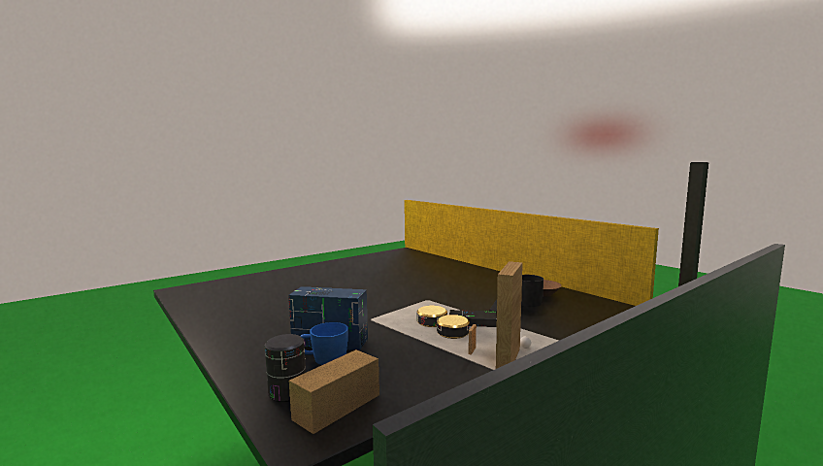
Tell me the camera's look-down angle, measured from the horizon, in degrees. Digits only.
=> 10
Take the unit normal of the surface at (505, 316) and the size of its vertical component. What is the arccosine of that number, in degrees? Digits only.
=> 90
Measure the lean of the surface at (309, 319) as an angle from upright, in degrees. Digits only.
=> 0
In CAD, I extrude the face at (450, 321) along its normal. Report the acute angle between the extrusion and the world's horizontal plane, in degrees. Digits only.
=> 88
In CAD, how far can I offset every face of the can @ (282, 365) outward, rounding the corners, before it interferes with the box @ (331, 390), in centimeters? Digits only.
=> 5
